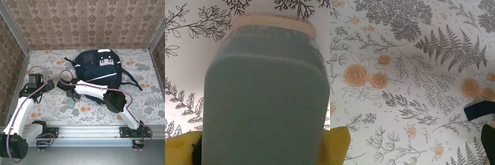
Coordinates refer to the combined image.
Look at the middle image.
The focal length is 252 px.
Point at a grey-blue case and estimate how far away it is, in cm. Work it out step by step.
Position in the image: (266, 110)
Opposite edges: (204, 106), (326, 111)
Span in pixels = √((326 − 204)² + (111 − 106)²) = 122 px
Real span ≈ 3.2 cm
Distance from the camera = focal length × real span / span in pixels = 252 × 3.2 / 122 = 6.6 cm
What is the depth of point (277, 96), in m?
0.064
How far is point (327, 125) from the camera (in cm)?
12.9
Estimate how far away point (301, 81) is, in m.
0.063
